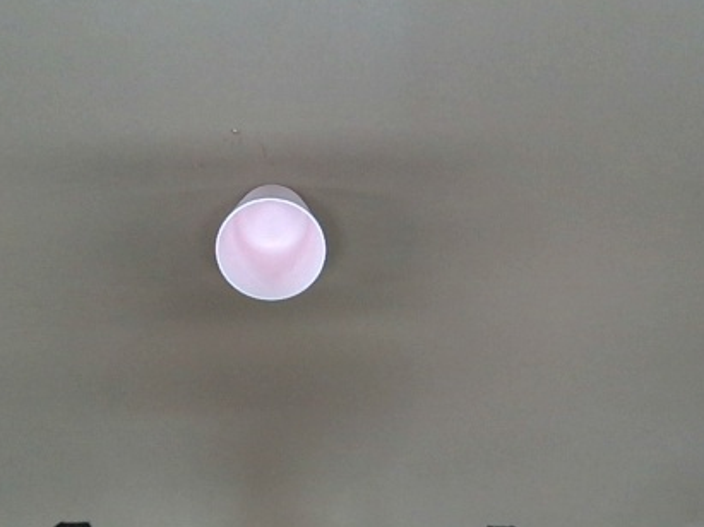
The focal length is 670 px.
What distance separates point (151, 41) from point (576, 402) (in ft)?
1.619

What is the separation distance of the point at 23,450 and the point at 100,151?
297mm

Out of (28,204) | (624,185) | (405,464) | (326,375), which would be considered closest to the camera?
(28,204)

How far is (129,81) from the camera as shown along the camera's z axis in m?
0.492

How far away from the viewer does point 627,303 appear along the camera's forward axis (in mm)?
605

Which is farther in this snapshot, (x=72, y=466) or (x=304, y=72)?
(x=72, y=466)

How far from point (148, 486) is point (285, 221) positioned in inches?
12.20

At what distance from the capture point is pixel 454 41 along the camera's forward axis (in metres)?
0.506

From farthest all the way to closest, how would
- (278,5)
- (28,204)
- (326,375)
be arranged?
(326,375) > (28,204) > (278,5)

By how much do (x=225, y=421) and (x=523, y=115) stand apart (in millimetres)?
374

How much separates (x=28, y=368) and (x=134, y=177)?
202mm

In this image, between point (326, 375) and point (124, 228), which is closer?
point (124, 228)

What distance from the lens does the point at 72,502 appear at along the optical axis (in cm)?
62.6

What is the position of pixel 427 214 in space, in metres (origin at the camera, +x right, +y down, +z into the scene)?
(0.062, -0.040, 0.555)

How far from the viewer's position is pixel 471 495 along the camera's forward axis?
2.199ft

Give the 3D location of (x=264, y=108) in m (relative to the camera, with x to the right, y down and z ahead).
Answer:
(-0.067, -0.118, 0.510)

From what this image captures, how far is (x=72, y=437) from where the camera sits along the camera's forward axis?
0.599 m

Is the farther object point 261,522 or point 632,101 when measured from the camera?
point 261,522

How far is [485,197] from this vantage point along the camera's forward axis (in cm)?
55.4

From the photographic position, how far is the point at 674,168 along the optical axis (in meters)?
0.561

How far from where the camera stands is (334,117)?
518 millimetres

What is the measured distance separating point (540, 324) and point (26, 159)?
0.453m

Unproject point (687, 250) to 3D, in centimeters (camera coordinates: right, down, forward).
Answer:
(29.6, -1.1, 59.1)
